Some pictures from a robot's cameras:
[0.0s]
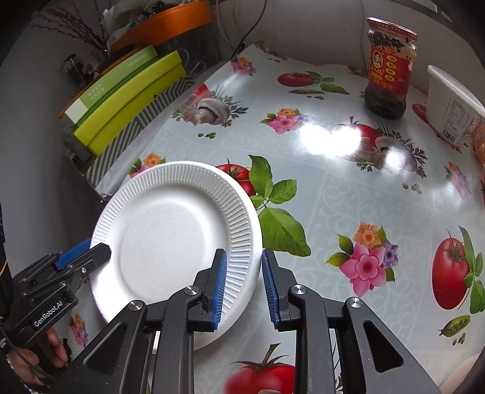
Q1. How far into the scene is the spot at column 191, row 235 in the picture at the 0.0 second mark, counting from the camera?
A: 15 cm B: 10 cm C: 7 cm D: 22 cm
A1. A

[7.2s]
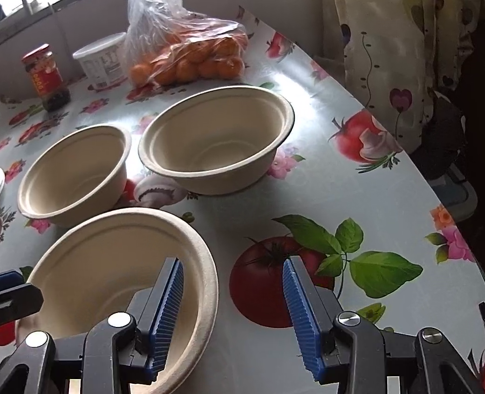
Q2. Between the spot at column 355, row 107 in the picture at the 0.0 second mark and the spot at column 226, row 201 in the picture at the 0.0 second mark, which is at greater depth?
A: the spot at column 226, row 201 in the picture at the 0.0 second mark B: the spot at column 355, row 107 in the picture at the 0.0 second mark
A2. B

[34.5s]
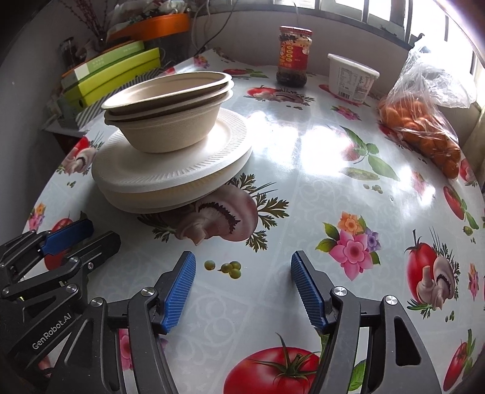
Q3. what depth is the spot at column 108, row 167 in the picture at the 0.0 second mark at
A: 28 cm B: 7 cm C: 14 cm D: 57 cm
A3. A

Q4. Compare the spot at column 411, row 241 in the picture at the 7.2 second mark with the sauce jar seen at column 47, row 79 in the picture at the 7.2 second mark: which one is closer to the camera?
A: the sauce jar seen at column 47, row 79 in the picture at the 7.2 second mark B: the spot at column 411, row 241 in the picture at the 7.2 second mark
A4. B

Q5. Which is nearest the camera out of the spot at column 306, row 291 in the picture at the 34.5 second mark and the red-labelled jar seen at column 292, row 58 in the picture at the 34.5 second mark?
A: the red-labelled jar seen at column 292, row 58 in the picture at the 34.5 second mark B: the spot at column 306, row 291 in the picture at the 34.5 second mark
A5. B

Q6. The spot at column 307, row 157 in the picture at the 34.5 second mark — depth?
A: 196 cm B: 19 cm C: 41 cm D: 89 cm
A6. B

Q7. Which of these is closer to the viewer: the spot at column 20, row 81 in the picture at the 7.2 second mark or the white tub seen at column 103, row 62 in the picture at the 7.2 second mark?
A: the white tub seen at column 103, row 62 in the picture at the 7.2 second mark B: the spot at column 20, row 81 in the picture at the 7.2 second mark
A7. A

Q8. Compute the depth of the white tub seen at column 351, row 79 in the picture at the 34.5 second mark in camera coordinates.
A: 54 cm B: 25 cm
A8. B

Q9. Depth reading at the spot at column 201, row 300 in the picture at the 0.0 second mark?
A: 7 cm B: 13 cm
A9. A

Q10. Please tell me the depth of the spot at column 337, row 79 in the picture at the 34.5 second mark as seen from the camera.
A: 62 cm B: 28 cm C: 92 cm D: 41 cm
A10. B

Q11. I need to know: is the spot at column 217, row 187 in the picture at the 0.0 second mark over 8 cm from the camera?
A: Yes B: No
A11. A

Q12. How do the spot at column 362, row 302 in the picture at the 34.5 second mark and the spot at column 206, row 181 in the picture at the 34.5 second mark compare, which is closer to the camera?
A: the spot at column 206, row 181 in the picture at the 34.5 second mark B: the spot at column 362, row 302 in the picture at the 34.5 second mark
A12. B

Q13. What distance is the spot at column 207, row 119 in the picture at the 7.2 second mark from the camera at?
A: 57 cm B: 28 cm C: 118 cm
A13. B

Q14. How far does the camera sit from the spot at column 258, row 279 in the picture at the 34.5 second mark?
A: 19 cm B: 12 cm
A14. B

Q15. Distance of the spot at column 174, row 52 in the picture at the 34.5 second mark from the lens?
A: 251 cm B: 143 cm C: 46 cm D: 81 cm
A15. C

